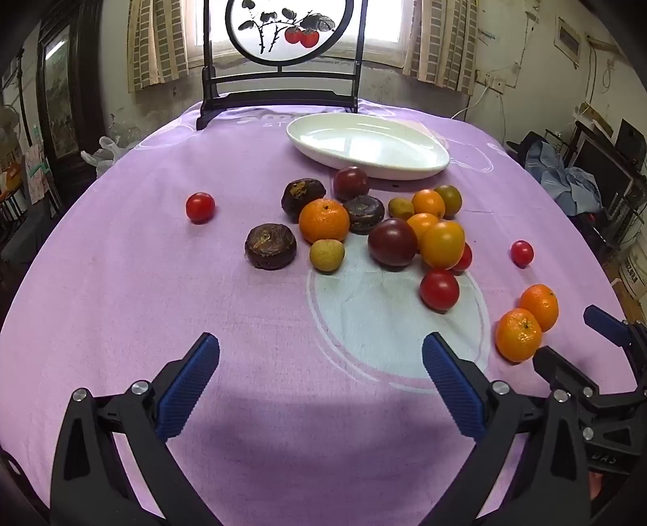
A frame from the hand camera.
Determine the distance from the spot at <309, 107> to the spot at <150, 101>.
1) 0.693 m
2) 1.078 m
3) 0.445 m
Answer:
2
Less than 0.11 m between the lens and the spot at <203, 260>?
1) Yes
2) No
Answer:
2
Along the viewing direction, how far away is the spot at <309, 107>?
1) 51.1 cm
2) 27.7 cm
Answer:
1
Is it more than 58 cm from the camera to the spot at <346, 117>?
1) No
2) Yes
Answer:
1
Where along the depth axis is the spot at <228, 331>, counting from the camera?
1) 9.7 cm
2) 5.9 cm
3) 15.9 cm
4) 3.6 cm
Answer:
3
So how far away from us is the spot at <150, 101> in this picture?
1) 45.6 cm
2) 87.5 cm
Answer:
2
